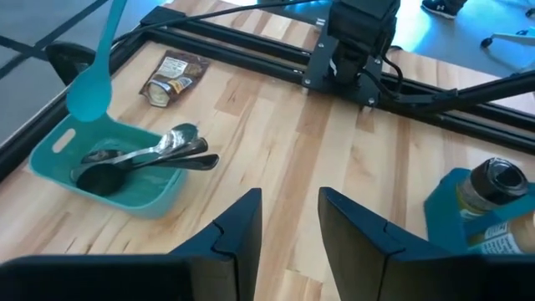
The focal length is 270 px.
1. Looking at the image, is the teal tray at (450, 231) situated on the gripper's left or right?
right
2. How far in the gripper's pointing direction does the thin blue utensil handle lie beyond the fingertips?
136 millimeters
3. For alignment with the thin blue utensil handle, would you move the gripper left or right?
left
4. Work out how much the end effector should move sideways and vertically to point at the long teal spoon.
left: 179 millimeters and up: 24 millimeters
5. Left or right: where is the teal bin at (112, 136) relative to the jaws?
left
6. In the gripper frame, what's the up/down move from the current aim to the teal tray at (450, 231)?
down: 126 millimeters
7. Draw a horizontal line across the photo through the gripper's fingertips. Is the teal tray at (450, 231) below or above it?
below
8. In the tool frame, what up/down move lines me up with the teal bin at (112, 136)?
down: 48 millimeters
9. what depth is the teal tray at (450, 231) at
295 millimeters
